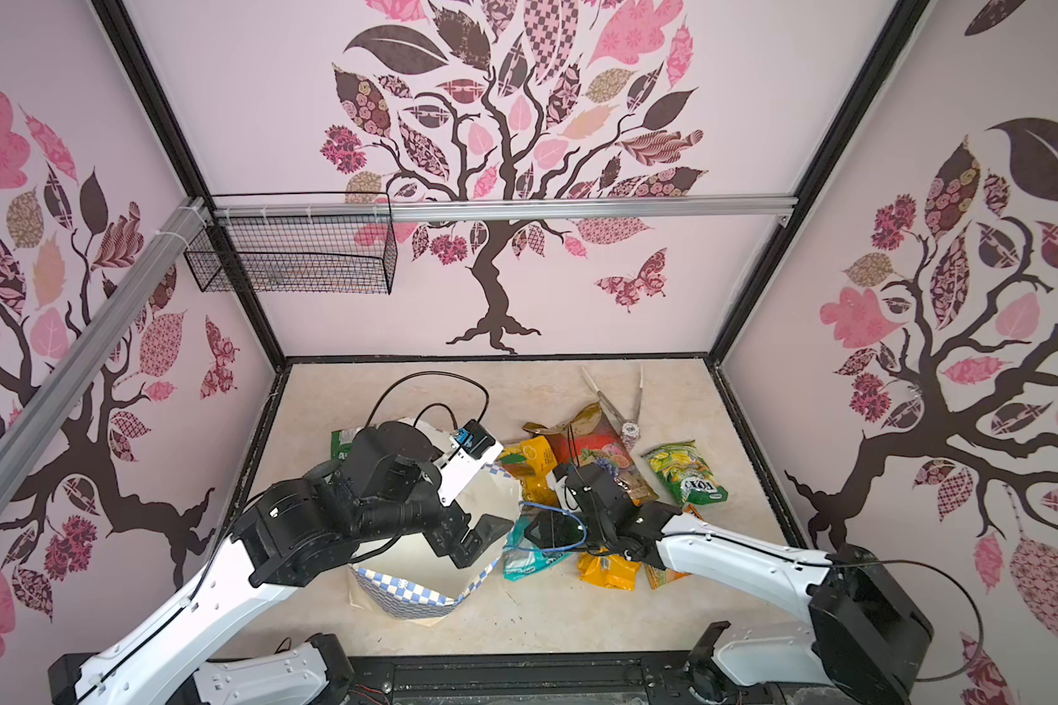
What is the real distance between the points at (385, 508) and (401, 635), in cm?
47.8
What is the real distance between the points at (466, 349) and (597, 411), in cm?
39.5
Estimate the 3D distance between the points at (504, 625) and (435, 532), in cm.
40.2
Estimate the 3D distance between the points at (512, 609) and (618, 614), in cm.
19.3
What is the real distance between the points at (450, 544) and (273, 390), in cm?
92.3
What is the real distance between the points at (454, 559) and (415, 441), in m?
0.169
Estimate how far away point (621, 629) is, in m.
0.818
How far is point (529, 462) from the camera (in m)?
0.961
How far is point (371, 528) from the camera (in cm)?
44.3
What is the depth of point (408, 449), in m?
0.423
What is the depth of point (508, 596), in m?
0.854
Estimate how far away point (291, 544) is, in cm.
37.8
